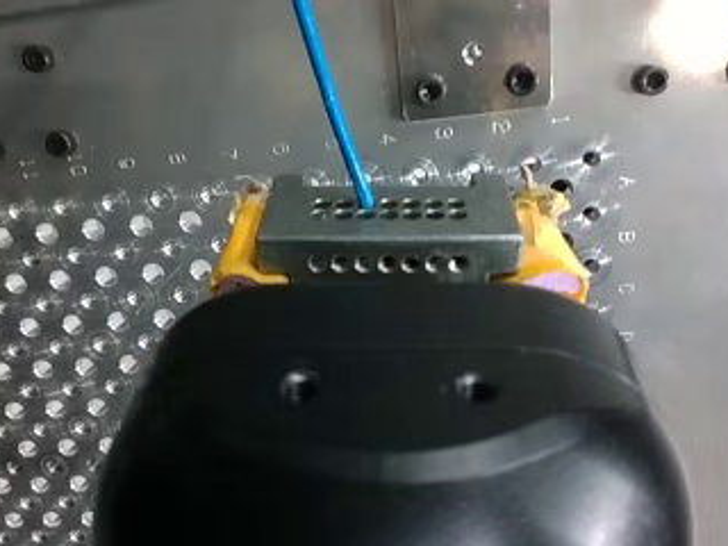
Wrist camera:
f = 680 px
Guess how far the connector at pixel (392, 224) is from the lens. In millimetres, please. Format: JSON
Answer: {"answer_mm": 129}
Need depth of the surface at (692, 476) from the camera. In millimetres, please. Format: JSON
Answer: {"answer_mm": 293}
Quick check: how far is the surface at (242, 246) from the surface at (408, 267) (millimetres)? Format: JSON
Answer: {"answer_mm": 33}
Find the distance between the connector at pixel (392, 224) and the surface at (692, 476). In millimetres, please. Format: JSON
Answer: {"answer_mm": 234}
